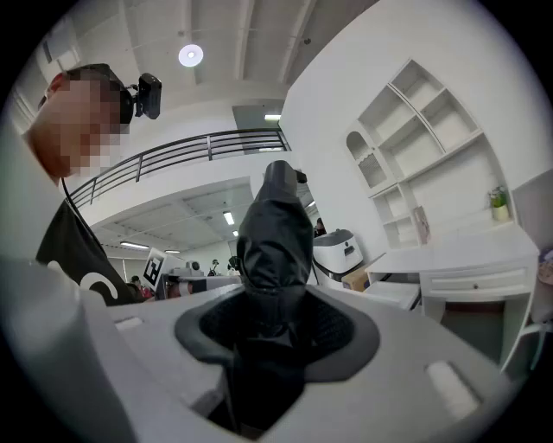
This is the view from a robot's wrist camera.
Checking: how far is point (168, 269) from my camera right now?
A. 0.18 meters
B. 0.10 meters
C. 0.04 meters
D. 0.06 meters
A
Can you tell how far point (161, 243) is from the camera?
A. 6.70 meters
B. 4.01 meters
B
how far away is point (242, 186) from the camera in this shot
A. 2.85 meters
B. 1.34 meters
A
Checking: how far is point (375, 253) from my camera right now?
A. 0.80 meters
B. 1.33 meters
B
